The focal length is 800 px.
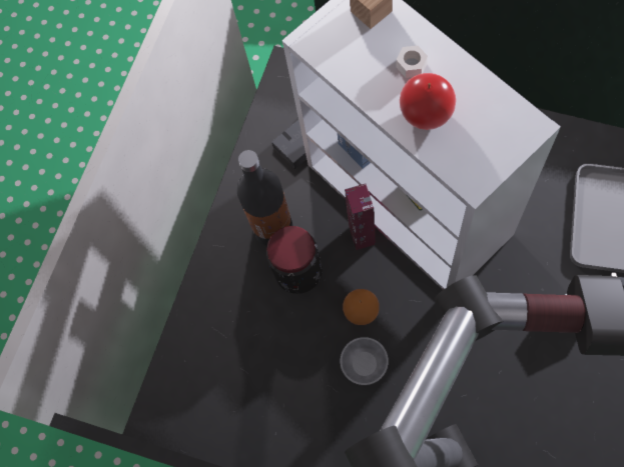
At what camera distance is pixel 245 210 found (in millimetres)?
1368

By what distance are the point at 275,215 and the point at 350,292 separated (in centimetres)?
21.0

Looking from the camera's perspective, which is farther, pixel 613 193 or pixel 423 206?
pixel 613 193

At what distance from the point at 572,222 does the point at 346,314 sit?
0.461 metres

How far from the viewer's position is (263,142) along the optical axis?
1.589m

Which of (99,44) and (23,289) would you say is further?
(99,44)

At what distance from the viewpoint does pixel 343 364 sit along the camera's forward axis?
4.576 feet

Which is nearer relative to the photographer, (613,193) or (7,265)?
(613,193)

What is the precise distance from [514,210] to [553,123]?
23.4cm

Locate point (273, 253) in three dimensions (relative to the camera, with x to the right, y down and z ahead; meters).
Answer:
(-0.065, 0.034, 1.362)

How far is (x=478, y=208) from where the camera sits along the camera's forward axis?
1.062 meters

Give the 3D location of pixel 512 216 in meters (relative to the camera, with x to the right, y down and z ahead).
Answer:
(0.334, -0.028, 1.317)

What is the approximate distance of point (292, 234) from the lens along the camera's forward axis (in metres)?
1.371

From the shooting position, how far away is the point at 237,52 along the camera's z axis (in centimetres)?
170.4

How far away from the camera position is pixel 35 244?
7.863ft

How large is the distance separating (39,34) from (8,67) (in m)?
0.151

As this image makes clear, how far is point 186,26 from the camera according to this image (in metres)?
1.412
